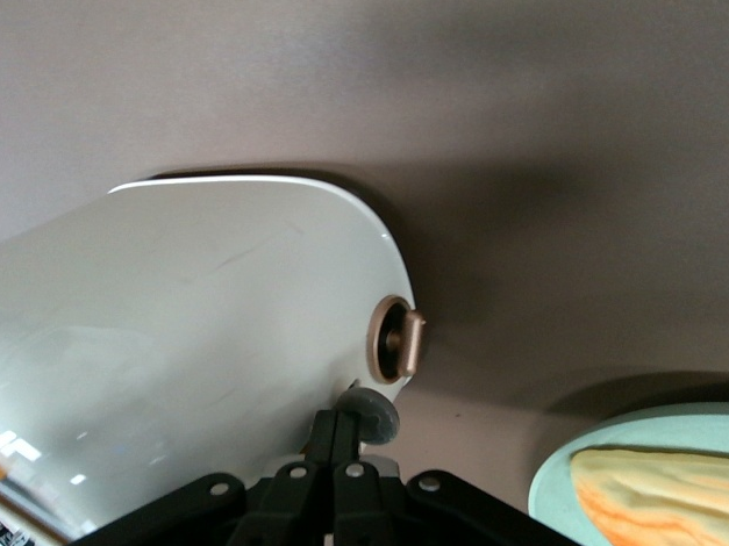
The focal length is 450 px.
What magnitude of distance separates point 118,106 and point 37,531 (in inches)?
9.43

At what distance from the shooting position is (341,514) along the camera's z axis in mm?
86

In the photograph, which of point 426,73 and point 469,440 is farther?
point 469,440

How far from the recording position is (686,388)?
0.192 m

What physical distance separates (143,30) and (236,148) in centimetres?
7.5

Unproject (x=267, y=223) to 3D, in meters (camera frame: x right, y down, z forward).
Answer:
(-0.038, -0.019, 0.177)

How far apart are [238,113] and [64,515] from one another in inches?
7.38

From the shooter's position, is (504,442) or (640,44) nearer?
(640,44)

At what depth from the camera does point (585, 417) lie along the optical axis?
8.91 inches

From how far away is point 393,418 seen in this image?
15.3 cm

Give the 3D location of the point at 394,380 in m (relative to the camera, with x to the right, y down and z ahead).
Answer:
(0.013, 0.047, 0.196)

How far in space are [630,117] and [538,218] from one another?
5.0 centimetres

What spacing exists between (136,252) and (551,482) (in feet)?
0.770

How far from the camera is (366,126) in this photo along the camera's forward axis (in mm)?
201

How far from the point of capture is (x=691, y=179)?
0.153 meters

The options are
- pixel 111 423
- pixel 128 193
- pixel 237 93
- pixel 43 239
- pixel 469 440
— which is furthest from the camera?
pixel 469 440

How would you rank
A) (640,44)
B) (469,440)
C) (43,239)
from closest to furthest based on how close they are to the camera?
1. (640,44)
2. (43,239)
3. (469,440)

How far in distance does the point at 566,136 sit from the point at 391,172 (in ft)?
0.250

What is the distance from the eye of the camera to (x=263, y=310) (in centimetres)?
14.9

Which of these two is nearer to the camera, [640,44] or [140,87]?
[640,44]

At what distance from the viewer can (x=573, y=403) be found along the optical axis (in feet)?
0.739

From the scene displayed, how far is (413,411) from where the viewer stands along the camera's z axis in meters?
0.288

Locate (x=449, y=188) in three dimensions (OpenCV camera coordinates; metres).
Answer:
(0.038, -0.037, 0.198)
